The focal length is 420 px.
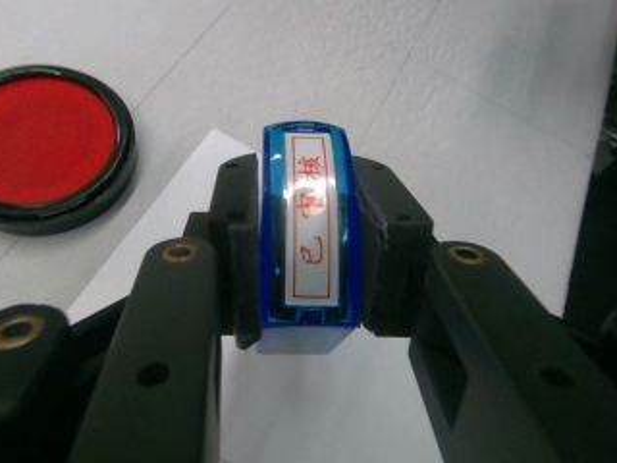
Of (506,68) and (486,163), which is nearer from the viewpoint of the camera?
(486,163)

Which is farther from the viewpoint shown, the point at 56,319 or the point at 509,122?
the point at 509,122

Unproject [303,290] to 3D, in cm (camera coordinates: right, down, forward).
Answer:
(-0.1, 1.3, 9.6)

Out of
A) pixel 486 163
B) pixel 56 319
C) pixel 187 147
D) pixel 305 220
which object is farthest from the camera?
pixel 486 163

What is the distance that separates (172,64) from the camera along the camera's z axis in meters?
0.186

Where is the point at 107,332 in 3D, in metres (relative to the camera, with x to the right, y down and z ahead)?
(-0.036, 0.018, 0.071)

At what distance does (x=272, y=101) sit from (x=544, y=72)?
0.520 ft

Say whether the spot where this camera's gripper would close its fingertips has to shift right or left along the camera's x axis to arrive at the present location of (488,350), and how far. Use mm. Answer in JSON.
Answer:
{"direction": "right", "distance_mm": 29}

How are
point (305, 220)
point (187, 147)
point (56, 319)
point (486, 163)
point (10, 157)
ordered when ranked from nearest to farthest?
point (56, 319)
point (305, 220)
point (10, 157)
point (187, 147)
point (486, 163)

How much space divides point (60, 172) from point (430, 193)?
0.151 meters

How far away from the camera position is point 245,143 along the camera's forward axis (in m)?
0.179

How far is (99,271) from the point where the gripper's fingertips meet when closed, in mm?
81

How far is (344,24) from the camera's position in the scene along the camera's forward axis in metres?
0.222

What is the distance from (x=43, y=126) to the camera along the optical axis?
14.8cm

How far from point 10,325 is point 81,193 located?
94 millimetres

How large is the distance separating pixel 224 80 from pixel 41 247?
0.348ft

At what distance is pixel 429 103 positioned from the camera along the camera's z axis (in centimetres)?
21.4

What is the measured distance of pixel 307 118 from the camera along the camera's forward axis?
19.3 cm

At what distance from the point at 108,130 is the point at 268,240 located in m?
0.097

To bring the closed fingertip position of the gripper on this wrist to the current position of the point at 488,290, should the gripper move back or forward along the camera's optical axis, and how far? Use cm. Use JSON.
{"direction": "back", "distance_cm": 3.6}

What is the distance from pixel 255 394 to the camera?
14.1cm

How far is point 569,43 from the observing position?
0.259 metres

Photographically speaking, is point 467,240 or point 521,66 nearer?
point 467,240

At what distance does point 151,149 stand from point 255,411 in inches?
4.30

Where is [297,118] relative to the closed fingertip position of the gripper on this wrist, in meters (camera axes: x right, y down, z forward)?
(0.000, -0.047, 0.084)

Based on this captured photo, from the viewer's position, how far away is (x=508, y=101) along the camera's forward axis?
22.8cm

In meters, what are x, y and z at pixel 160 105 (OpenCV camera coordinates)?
(-0.064, -0.055, 0.177)
